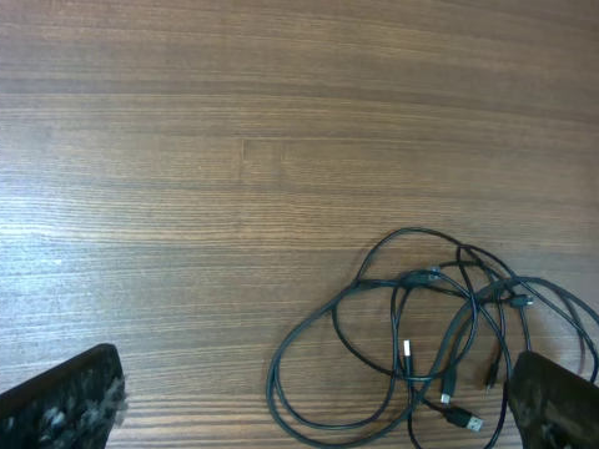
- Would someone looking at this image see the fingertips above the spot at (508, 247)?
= no
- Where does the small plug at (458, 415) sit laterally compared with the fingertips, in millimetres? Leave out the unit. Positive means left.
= -119
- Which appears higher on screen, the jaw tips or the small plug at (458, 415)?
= the jaw tips
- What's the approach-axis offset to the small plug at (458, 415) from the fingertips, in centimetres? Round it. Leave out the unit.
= 17
